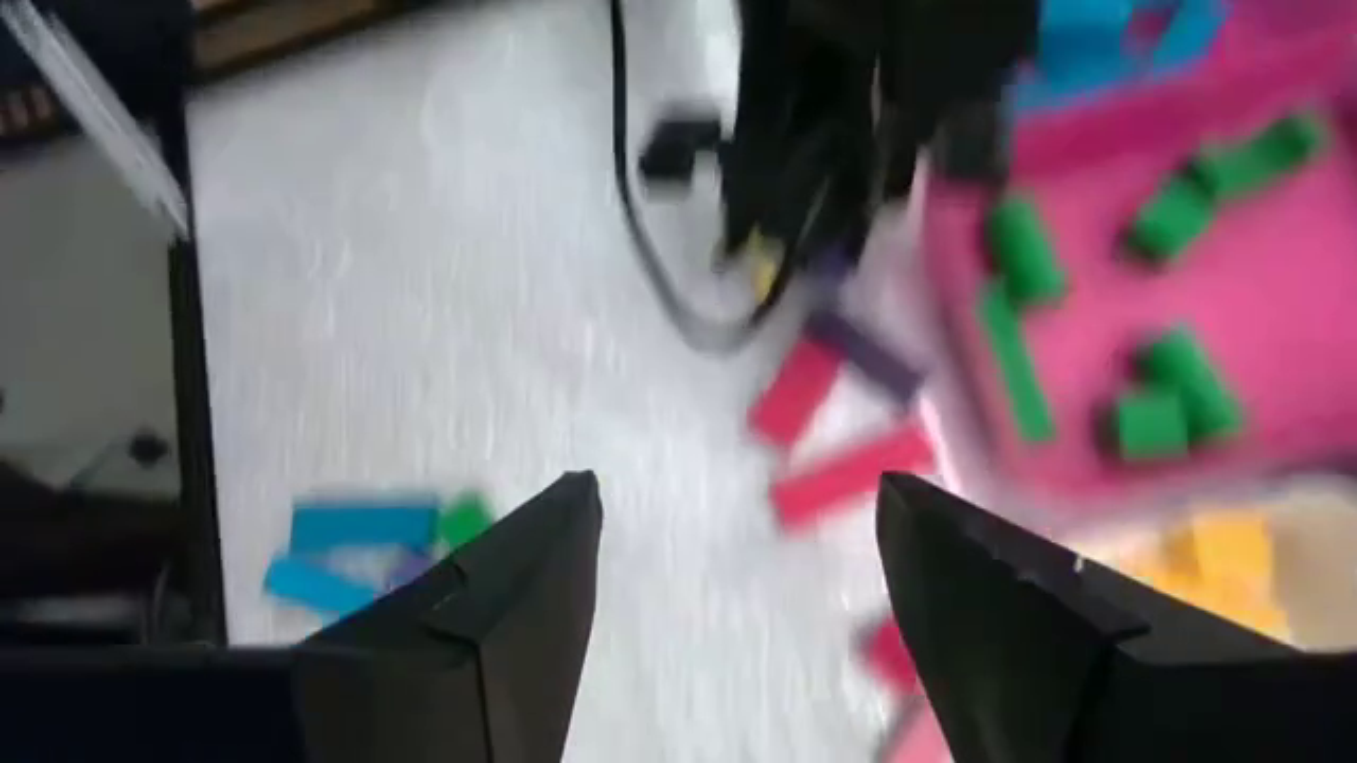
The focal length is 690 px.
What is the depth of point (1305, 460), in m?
0.349
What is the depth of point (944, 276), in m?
0.405
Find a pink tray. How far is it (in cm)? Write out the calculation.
Pixel: (1260, 287)
Opposite edges: (1135, 93), (1190, 473)
Size in the image = √((1190 - 1135)² + (473 - 93)²) = 384 px
Physical size ≈ 19.7 cm
Distance = focal length · physical size / size in the image = 690 · 19.7 / 384 = 35.4 cm
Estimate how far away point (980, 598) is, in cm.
7.7
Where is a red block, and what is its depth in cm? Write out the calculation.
Pixel: (789, 401)
Opposite edges: (764, 438), (824, 348)
Size in the image = √((824 - 764)² + (438 - 348)²) = 108 px
Physical size ≈ 6.2 cm
Distance = focal length · physical size / size in the image = 690 · 6.2 / 108 = 39.6 cm
